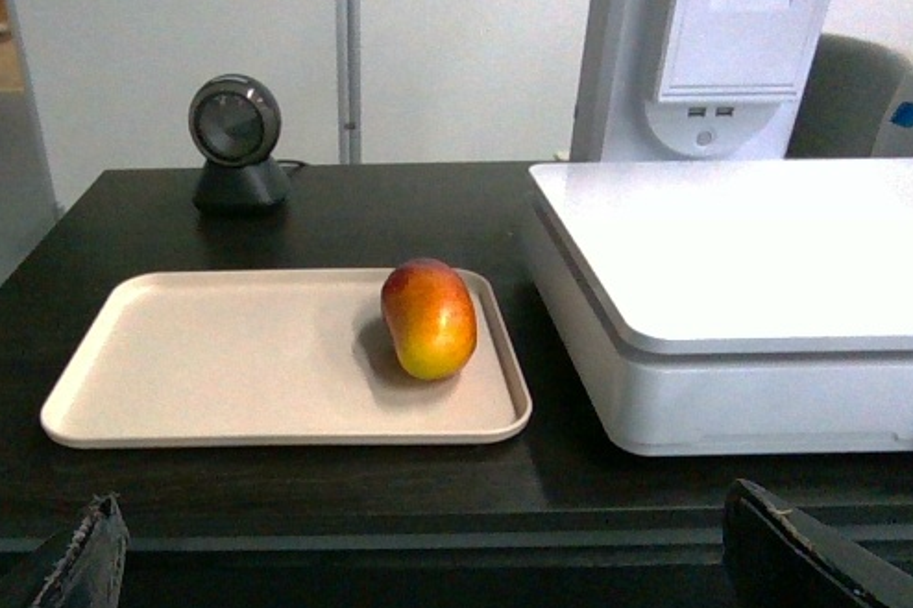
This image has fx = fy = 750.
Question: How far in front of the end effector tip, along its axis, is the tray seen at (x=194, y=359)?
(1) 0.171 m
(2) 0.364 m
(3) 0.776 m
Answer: 2

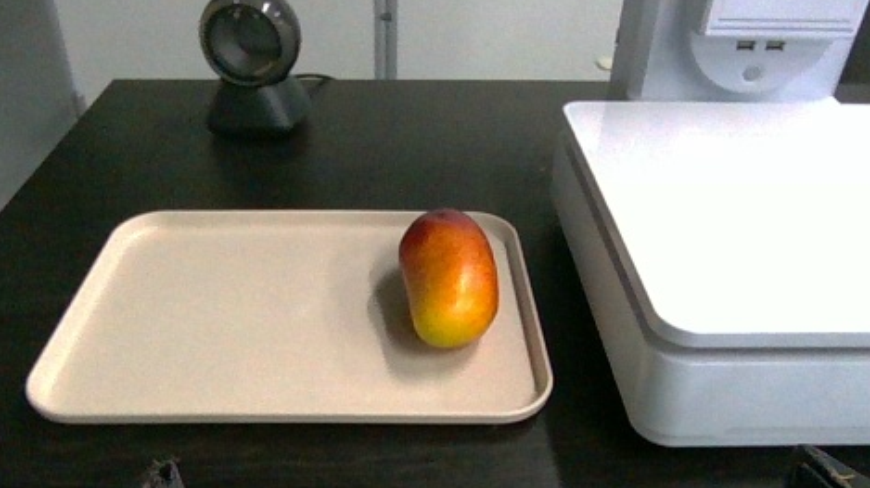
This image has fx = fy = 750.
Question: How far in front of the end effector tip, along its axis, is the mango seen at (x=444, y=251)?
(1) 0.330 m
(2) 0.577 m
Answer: 1

